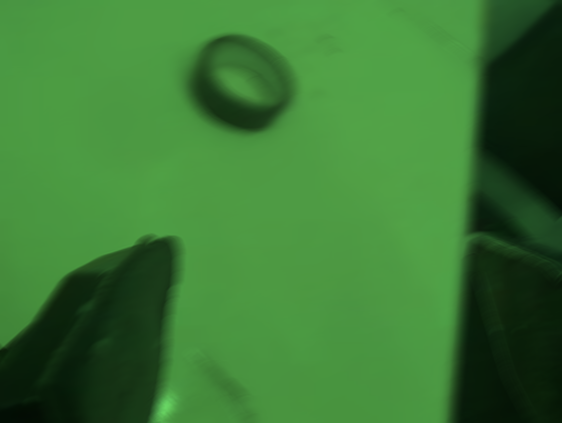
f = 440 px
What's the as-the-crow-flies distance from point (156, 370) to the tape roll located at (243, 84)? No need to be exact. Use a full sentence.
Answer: Between point (156, 370) and the tape roll located at (243, 84), the distance is 177 mm.
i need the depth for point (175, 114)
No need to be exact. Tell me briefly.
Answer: Point (175, 114) appears at a camera distance of 214 mm.
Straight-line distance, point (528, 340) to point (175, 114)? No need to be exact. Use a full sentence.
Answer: Measured point to point, point (528, 340) and point (175, 114) are 181 mm apart.
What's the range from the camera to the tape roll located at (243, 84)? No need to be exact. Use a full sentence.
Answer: From the viewpoint of this photo, the tape roll located at (243, 84) is 233 mm away.
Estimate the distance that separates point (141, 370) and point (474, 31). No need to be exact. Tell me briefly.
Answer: The straight-line distance between point (141, 370) and point (474, 31) is 473 mm.
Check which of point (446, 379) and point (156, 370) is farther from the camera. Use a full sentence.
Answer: In terms of distance to the camera, between point (446, 379) and point (156, 370) the larger belongs to point (446, 379).
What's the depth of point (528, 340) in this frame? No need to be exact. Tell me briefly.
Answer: The range from the camera to point (528, 340) is 78 mm.
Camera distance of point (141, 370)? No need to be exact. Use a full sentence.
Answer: The distance between the camera and point (141, 370) comes out to 77 mm.
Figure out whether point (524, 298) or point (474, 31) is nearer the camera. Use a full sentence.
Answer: Comparing how far point (474, 31) and point (524, 298) are from the camera, the nearer is point (524, 298).
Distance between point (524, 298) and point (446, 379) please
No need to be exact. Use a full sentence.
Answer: The actual distance between point (524, 298) and point (446, 379) is close to 146 mm.
